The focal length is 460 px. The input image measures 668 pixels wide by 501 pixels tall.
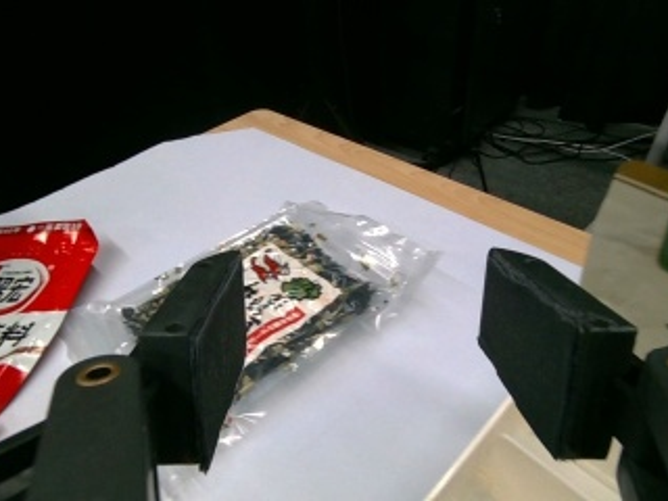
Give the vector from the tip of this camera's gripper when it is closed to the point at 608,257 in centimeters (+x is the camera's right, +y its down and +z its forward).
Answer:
(12.9, -0.3, 11.3)

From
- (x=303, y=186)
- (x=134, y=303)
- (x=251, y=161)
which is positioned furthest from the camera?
(x=251, y=161)

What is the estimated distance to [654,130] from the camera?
1.846 metres

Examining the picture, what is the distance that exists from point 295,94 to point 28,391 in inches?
54.43

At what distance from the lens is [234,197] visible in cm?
51.0

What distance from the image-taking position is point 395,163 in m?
0.576

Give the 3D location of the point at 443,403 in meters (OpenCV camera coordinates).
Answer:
(0.073, 0.103, 0.305)

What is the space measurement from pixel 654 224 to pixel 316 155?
16.35 inches

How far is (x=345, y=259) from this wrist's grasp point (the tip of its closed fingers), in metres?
0.284

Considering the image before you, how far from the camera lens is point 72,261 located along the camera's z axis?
41.1 centimetres

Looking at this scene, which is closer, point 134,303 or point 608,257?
point 608,257

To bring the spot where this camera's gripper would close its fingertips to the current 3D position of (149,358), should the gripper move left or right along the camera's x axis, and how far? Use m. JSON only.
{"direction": "left", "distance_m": 0.035}

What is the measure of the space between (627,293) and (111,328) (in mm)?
358

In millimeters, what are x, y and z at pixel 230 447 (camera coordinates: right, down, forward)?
(-67, 127, 290)

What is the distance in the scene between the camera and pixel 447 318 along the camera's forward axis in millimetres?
360

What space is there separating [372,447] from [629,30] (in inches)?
78.87

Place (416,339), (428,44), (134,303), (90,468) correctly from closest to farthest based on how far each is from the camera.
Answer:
(90,468), (416,339), (134,303), (428,44)

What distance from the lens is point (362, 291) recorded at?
363mm

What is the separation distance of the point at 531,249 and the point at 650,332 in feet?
0.632

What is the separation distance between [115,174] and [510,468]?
53.5cm

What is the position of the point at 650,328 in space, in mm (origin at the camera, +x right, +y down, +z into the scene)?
(157, 39, 226)

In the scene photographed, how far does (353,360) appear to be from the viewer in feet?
1.101

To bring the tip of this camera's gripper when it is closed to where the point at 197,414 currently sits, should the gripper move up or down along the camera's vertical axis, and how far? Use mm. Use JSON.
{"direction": "down", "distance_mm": 19}

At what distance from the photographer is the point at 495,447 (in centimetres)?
25.5

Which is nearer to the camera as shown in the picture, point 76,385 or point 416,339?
point 76,385

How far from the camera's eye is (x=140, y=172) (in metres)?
0.567

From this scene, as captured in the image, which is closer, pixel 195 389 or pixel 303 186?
pixel 195 389
